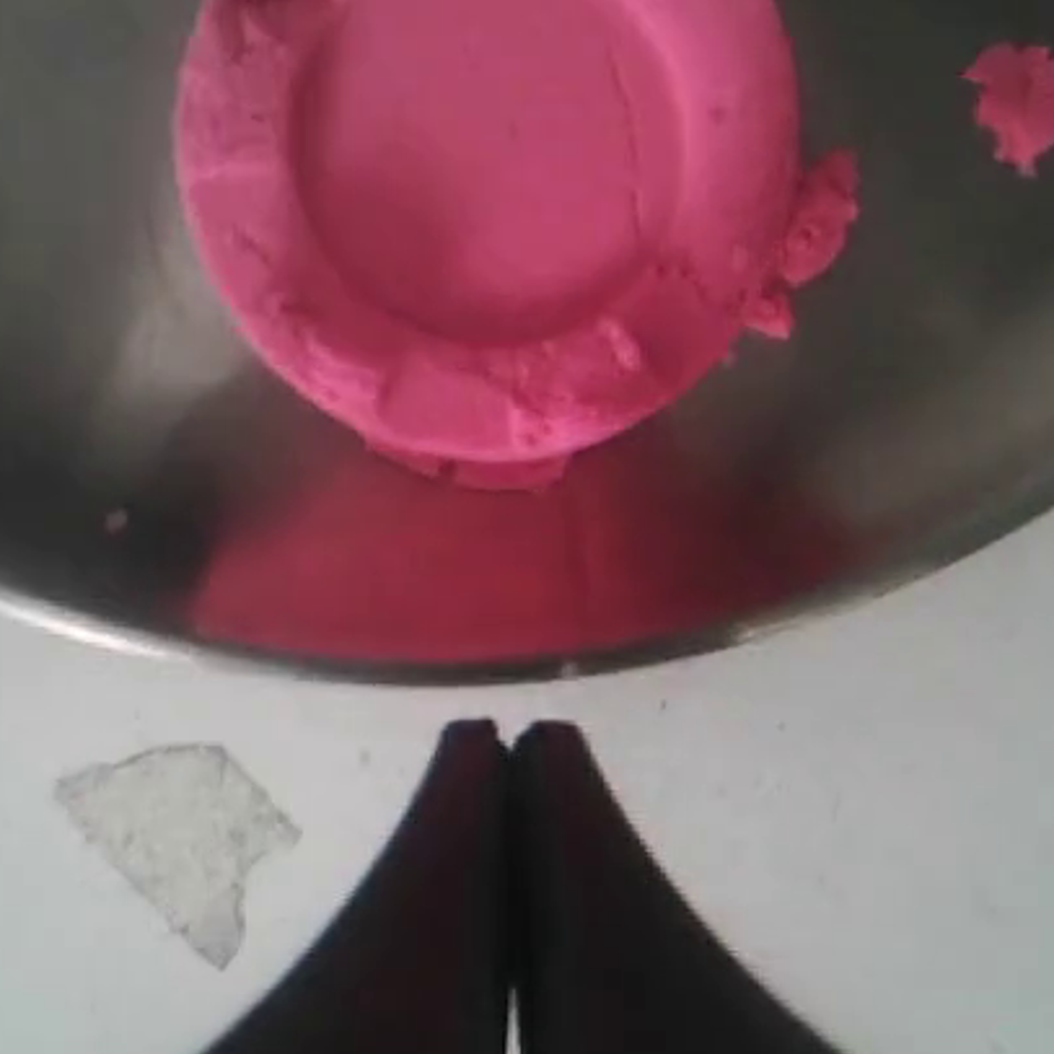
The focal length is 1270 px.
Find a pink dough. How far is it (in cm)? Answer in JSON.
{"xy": [1026, 104], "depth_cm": 15.1}
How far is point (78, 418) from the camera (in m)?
0.156
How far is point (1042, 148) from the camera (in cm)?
15.1
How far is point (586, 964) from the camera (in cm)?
7.7
